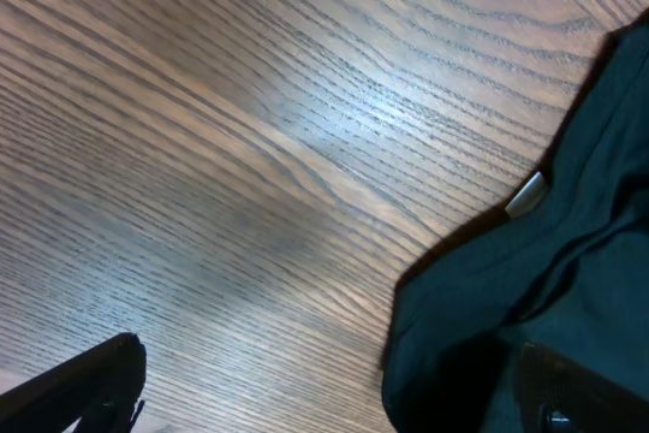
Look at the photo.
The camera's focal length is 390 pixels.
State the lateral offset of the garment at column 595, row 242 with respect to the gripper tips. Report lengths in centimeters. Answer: Maybe 14.7 centimeters to the right.
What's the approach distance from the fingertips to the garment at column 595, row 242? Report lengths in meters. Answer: 0.118 meters along the approach axis.
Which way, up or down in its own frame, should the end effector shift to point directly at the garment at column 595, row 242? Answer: Shift down.
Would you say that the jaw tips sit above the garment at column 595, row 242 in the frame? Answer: No.
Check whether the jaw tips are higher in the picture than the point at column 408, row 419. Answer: Yes.
